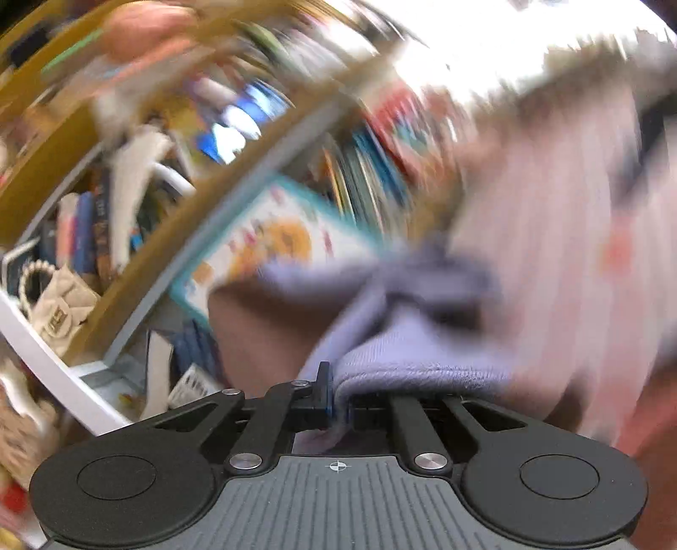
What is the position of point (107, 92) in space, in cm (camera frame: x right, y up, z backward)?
(-35.0, 30.0, -30.7)

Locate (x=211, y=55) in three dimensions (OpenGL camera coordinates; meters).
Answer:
(-0.249, 0.457, -0.449)

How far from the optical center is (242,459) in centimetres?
5.9

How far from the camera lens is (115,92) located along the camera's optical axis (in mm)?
321

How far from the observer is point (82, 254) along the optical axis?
14.28 inches

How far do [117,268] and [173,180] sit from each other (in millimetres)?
181

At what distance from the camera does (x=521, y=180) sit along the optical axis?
0.362 meters

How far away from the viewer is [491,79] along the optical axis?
541mm

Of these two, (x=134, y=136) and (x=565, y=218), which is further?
(x=134, y=136)

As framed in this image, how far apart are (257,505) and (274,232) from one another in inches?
16.60

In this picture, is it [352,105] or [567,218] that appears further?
[352,105]

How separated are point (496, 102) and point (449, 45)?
20.9cm

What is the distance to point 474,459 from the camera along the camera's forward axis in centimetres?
5.6

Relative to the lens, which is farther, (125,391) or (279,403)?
(125,391)

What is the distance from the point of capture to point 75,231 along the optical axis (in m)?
0.355

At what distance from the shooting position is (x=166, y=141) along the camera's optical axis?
374mm

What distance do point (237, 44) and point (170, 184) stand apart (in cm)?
33.4

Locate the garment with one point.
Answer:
(414, 363)
